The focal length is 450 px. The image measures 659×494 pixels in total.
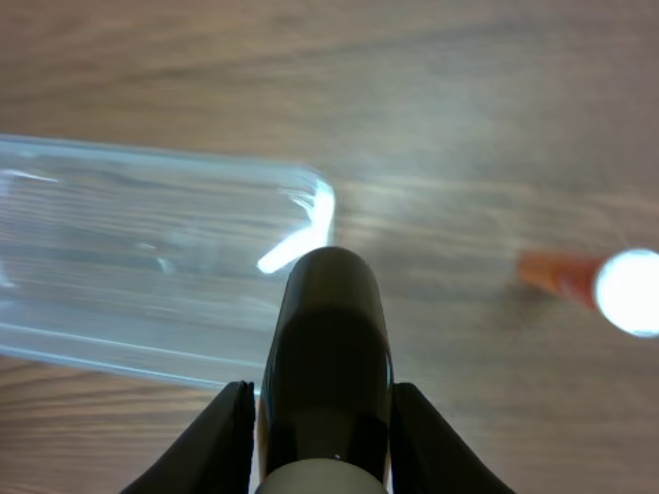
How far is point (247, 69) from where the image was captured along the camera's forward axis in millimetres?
342

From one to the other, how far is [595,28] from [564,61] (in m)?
0.029

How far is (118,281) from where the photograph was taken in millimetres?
363

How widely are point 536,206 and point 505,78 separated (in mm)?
94

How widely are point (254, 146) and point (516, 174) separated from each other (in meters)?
0.196

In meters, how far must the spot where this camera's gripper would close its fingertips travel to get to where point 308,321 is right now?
0.023

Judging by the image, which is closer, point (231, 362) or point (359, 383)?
point (359, 383)

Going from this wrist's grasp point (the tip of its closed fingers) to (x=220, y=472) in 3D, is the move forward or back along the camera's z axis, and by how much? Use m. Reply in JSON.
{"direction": "back", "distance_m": 0.027}

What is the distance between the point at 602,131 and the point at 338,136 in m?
0.186

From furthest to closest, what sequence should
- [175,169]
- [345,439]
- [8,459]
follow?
1. [8,459]
2. [175,169]
3. [345,439]

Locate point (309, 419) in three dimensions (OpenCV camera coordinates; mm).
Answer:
(-4, 33, 86)

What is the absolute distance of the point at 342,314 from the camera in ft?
0.373

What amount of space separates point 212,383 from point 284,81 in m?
0.246

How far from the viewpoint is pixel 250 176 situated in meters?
0.346

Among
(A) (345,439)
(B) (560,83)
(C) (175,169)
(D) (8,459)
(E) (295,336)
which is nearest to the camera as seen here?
(A) (345,439)

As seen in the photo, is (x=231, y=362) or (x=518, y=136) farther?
(x=231, y=362)

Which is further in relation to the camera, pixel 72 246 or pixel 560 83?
pixel 72 246

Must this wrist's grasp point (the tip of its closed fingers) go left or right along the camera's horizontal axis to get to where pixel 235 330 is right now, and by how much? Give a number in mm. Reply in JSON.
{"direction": "left", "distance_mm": 72}

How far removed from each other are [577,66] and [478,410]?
0.259m

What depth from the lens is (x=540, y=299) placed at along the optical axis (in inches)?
12.89

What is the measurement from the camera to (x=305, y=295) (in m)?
0.125

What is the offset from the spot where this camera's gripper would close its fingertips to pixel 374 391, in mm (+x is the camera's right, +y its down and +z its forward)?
(12, -4, 0)

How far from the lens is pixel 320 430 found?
0.275 feet

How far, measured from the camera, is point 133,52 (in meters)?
0.352

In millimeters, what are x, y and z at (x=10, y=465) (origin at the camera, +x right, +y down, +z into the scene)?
(-284, 195, 385)

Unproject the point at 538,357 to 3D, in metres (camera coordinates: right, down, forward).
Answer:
(0.153, 0.081, 0.330)

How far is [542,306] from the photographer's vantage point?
12.89 inches
